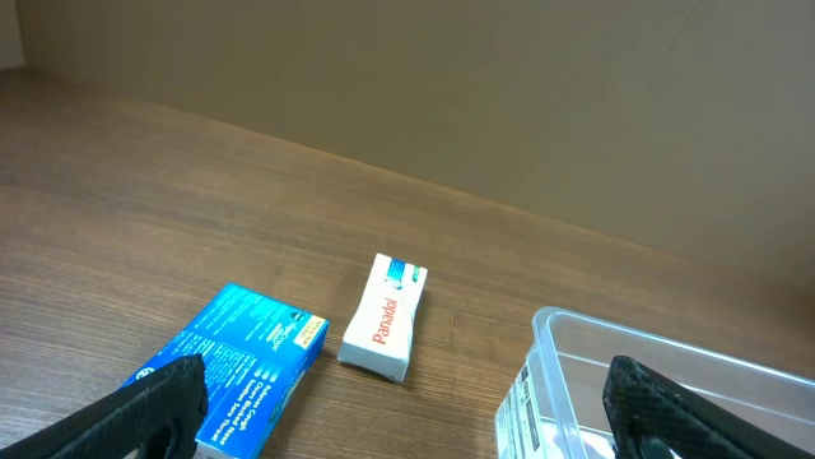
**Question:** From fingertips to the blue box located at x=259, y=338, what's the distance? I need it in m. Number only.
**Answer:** 0.194

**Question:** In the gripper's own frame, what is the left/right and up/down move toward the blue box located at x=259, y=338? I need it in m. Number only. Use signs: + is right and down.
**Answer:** (-0.094, 0.104)

